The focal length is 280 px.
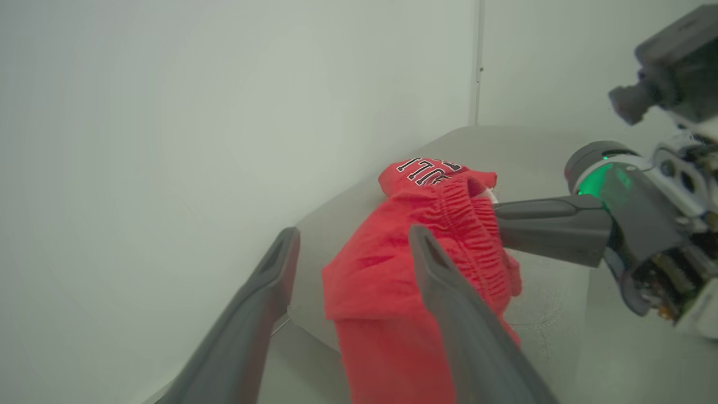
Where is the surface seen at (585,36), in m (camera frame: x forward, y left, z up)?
(0.990, -0.855, 0.672)

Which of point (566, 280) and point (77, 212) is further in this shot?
point (77, 212)

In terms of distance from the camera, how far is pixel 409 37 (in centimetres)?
99.8

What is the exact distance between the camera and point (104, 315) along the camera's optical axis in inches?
18.95

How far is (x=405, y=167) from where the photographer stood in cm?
52.6

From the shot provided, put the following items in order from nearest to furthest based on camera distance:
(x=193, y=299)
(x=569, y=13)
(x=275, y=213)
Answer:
(x=193, y=299)
(x=275, y=213)
(x=569, y=13)

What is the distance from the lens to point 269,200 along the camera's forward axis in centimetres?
72.1

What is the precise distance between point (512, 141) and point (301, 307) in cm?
85.7

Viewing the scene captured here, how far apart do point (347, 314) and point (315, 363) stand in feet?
2.099

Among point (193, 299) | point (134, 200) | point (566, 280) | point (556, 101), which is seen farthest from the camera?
point (556, 101)

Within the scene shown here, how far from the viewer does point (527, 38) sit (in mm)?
1149

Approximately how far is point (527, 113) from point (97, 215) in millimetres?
1555

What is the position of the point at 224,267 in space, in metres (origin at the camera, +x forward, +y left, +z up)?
(0.662, 0.333, -0.132)

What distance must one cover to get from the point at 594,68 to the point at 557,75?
0.425 feet

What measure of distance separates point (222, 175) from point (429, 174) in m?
0.444

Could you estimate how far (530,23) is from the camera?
43.88 inches

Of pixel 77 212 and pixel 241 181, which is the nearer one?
pixel 77 212

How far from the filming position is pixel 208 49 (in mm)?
512

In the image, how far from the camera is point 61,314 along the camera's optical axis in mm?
429

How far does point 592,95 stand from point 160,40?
4.626 ft

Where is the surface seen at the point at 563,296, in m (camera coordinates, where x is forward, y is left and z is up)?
(0.357, -0.270, -0.111)

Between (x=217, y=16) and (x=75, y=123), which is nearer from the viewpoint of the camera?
(x=75, y=123)

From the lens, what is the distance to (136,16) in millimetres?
414
